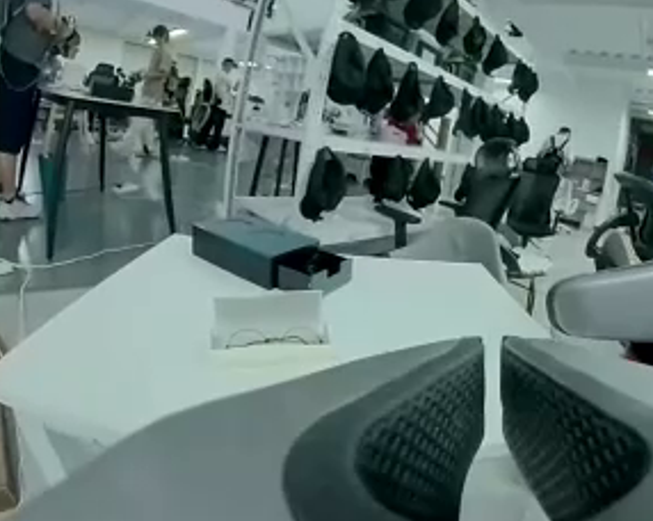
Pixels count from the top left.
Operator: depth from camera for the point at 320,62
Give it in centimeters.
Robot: 111.6 centimeters
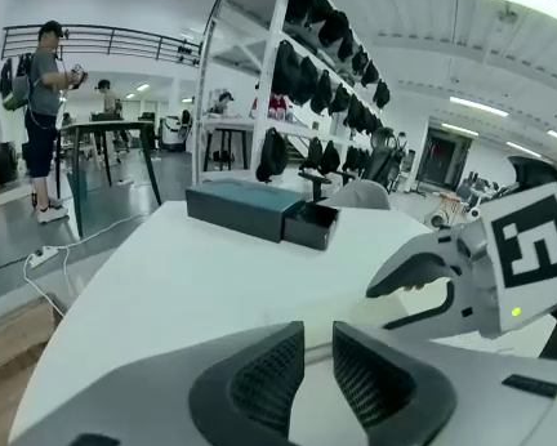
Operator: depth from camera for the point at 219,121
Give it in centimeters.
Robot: 105.2 centimeters
